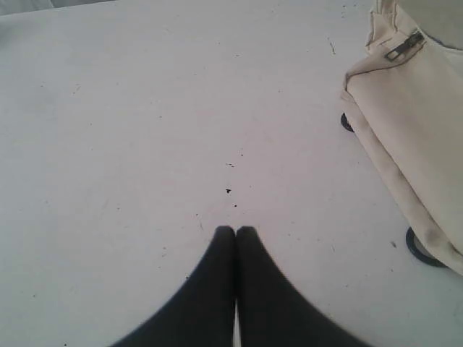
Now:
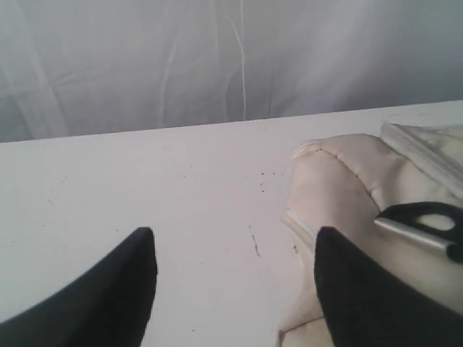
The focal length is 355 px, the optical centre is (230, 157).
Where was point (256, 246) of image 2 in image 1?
[332, 49]
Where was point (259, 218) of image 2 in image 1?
[337, 33]
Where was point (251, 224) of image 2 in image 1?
[329, 36]
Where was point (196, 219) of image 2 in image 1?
[280, 36]
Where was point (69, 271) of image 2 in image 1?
[182, 64]
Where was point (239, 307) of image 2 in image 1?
[313, 80]
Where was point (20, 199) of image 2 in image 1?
[141, 30]
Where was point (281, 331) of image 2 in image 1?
[345, 76]
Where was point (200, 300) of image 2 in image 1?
[281, 77]
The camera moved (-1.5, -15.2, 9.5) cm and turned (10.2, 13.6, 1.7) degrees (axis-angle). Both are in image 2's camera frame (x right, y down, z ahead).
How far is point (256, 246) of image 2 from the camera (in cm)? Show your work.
Match in image 1: (332, 49)
Lens distortion: small
With the camera's turn undone = (332, 49) rotated by (-10.2, -13.6, -1.7) degrees = (241, 117)
Disparity in y = 117 − 246 = -129 px
Pixels from centre = 117 − 157 = -40 px
Depth = (focal length × move down − pixels from centre × move ahead) / disparity = (355 × (-15.2) − (-40) × 9.5) / (-129) = (-5396 − (-380)) / (-129) = -5016 / (-129) = 38.9 cm
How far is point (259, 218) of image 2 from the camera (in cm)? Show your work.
Match in image 1: (337, 33)
Lens distortion: small
With the camera's turn undone = (337, 33) rotated by (-10.2, -13.6, -1.7) degrees = (244, 102)
Disparity in y = 102 − 218 = -116 px
Pixels from centre = 102 − 157 = -55 px
Depth = (focal length × move down − pixels from centre × move ahead) / disparity = (355 × (-15.2) − (-55) × 9.5) / (-116) = (-5396 − (-522.5)) / (-116) = -4873.5 / (-116) = 42.0 cm
